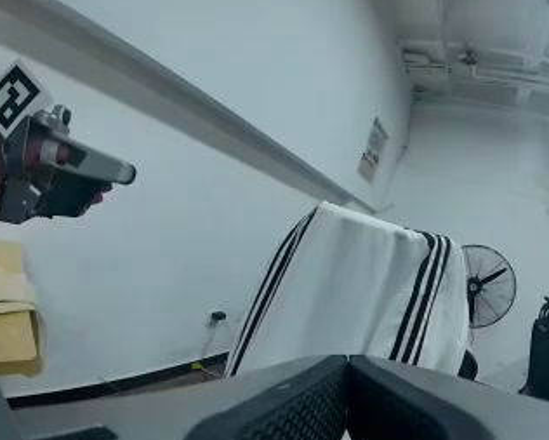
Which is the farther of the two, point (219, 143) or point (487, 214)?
point (487, 214)

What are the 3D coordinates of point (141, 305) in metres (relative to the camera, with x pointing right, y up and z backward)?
(-0.658, -0.399, -1.260)

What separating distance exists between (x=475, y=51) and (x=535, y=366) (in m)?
2.398

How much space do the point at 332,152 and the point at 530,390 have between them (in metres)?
1.982

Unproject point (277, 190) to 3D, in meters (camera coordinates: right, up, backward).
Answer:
(0.014, 0.196, -1.775)

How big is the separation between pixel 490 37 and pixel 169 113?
2714mm

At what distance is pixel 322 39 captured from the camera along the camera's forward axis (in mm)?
1428

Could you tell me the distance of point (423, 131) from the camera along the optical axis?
8.808 ft

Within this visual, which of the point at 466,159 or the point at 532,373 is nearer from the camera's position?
the point at 532,373

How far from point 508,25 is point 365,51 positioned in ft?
4.445

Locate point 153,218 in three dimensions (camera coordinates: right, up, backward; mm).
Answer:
(-554, 9, -1227)

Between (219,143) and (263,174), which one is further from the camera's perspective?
(263,174)

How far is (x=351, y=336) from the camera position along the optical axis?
1.286 feet

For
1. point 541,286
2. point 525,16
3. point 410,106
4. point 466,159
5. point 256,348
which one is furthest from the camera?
point 410,106

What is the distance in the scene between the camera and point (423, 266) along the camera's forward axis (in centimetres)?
35.1

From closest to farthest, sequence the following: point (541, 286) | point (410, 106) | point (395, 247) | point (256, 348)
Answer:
point (395, 247)
point (256, 348)
point (541, 286)
point (410, 106)

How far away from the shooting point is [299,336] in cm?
44.3

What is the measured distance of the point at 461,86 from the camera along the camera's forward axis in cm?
234.9

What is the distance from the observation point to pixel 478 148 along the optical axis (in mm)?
2255

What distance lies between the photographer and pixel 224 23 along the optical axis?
1.016 metres

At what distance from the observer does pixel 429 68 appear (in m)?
2.204

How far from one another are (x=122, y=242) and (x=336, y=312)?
1.056 meters

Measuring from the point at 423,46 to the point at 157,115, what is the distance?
2.397m
